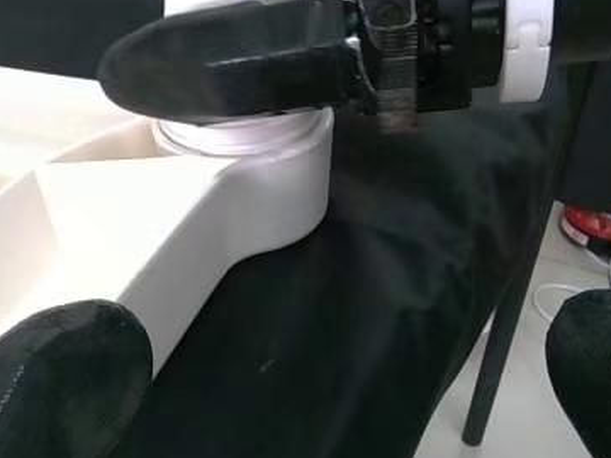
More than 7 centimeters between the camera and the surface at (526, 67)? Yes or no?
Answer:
yes
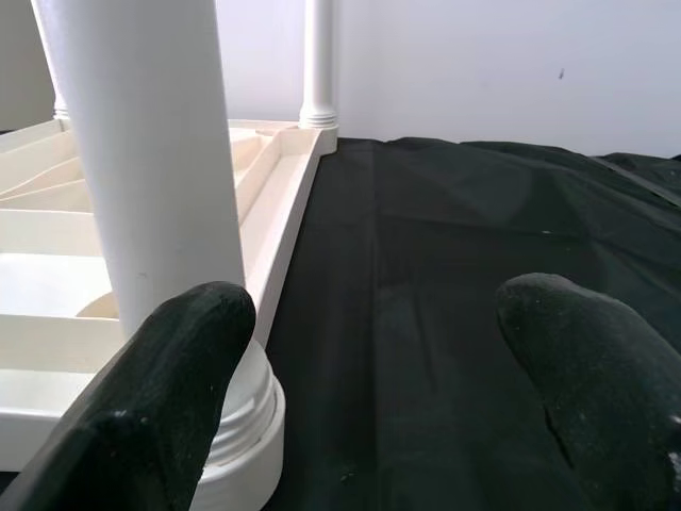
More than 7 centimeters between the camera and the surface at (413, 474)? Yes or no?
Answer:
yes
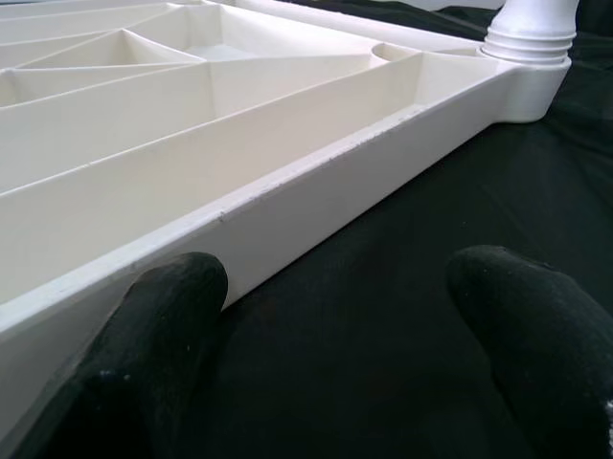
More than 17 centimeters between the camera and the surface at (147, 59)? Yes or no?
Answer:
yes
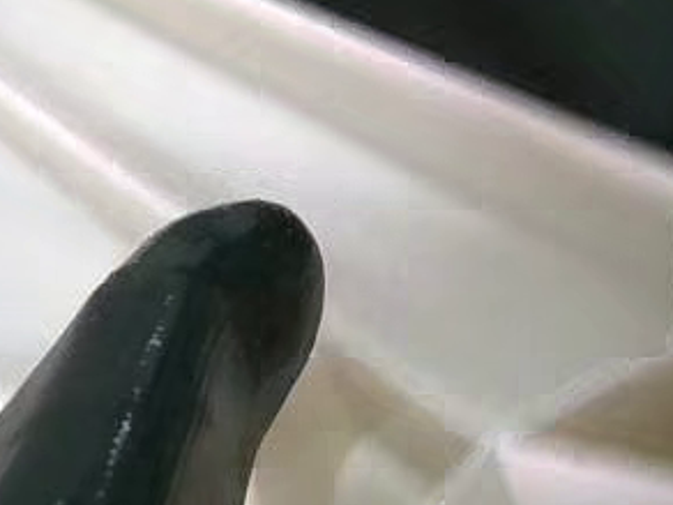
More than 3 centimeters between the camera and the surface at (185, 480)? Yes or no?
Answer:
yes
